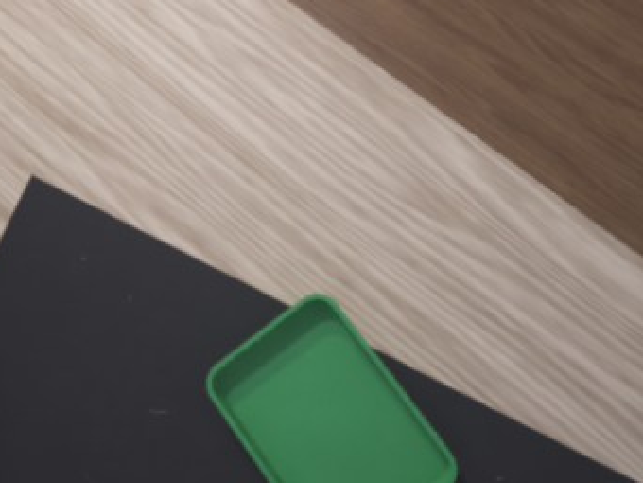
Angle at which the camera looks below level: 81 deg
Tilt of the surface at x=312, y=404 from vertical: 90 deg
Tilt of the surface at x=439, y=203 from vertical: 90 deg
